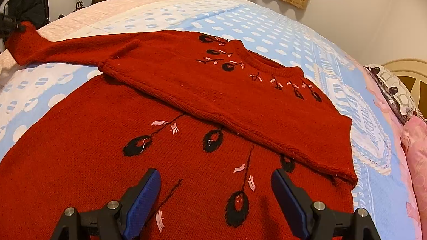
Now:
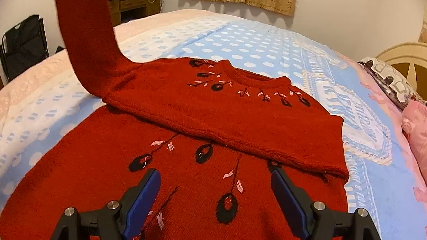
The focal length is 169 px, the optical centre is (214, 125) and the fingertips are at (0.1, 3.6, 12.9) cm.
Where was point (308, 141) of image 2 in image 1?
[320, 139]
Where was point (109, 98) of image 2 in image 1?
[106, 67]
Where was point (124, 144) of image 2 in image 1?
[121, 122]
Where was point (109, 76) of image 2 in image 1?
[108, 42]
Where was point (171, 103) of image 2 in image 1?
[177, 79]
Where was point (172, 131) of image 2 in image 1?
[176, 111]
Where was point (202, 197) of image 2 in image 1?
[209, 194]
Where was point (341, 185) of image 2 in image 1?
[348, 190]
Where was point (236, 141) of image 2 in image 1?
[249, 130]
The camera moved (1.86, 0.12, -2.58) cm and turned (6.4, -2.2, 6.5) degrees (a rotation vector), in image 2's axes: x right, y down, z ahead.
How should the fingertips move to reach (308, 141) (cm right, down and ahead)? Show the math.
In image 1: (320, 139)
Lens distortion: too large to triangulate
Depth by eye: about 21.4 cm
Right of the camera: about 13.6 cm
Down from the camera: about 2.2 cm
From the fingertips = (right, down, depth) - fingertips = (13.6, 2.2, 21.4) - (0.1, 3.6, 12.9) = (13.5, -1.4, 8.5) cm
Between the fingers? no
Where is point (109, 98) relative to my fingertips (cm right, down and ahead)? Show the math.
In image 1: (106, 67)
Lens distortion: too large to triangulate
Depth by eye: about 22.0 cm
Right of the camera: about -16.0 cm
Down from the camera: about -4.1 cm
From the fingertips = (right, down, depth) - fingertips = (-16.0, -4.1, 22.0) - (0.1, 3.6, 12.9) = (-16.1, -7.7, 9.1) cm
Between the fingers? no
